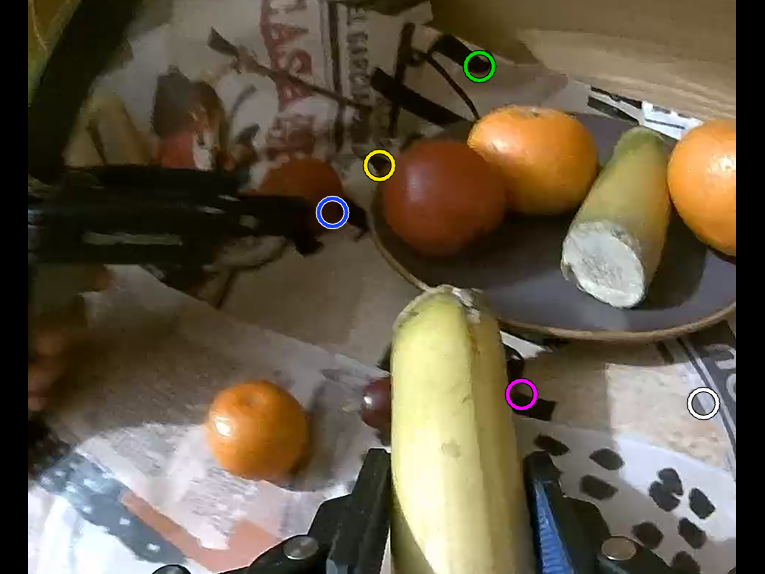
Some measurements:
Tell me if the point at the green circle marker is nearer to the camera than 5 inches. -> no
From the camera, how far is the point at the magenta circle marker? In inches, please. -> 5.7 inches
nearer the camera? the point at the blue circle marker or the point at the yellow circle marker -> the point at the blue circle marker
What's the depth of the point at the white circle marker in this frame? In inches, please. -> 4.7 inches
